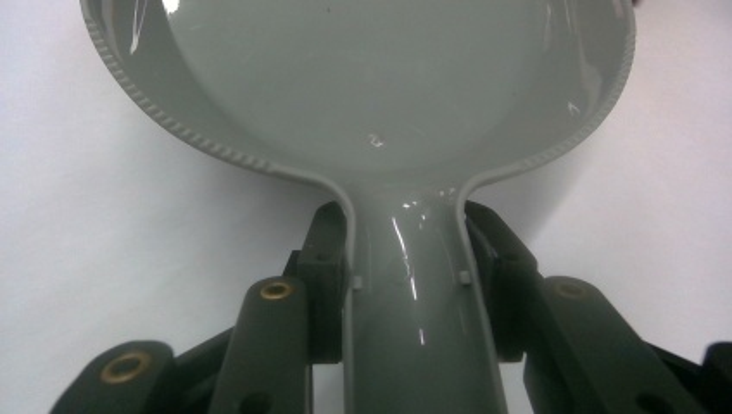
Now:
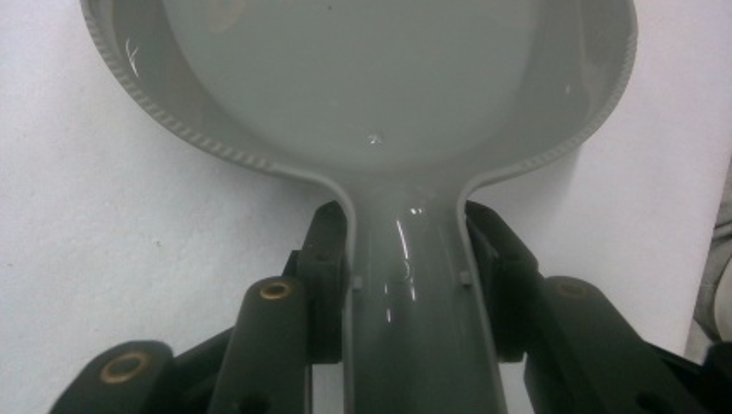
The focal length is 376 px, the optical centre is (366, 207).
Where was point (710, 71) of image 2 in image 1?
out of view
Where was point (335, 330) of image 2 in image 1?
on the gripper
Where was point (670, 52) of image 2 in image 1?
out of view
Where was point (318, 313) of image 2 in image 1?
on the gripper
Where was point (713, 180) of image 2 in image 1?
out of view
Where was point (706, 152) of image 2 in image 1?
out of view
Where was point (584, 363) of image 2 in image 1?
on the gripper
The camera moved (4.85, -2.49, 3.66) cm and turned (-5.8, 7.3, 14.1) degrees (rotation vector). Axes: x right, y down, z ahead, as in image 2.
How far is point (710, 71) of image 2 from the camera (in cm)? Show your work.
Same point in image 1: out of view, so can't triangulate
Depth by eye ~ 17.4 cm
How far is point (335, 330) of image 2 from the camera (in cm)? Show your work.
Same point in image 1: it moves with the camera, so can't triangulate
Depth by eye ~ 7.4 cm
